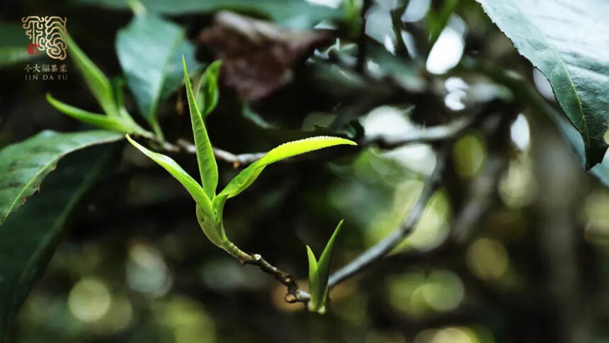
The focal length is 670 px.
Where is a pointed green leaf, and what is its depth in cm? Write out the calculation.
Pixel: (202, 144)
Opposite edges: (183, 60), (213, 196)
Size in pixels = √((213 − 183)² + (196 − 60)²) = 139 px
Actual size ≈ 3.1 cm
Distance from the camera = focal length × actual size / size in pixels = 670 × 3.1 / 139 = 14.9 cm
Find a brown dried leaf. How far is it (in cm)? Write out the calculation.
Pixel: (257, 52)
Opposite edges: (199, 38), (325, 41)
Size in pixels = √((325 − 199)² + (41 − 38)²) = 126 px
Actual size ≈ 4.6 cm
Distance from the camera = focal length × actual size / size in pixels = 670 × 4.6 / 126 = 24.5 cm
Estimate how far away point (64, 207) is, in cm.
20.4
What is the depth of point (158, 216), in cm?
34.0
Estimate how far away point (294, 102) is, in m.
0.283
